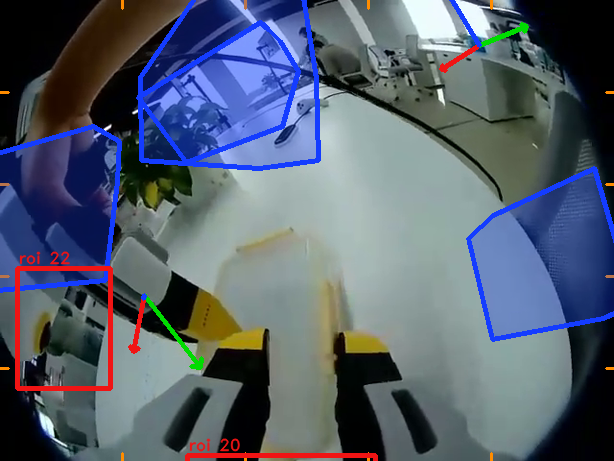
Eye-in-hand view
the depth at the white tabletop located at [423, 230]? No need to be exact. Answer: roughly 8 in
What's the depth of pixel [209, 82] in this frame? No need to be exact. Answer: roughly 110 in
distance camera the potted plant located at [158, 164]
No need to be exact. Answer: roughly 15 in
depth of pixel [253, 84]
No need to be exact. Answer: roughly 116 in
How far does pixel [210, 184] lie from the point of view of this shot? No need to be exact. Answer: roughly 20 in
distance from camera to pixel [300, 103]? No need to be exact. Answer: roughly 26 in
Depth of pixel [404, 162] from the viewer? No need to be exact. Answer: roughly 11 in
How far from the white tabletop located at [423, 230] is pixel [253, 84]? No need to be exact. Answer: roughly 162 in
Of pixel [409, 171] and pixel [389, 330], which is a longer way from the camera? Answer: pixel [409, 171]
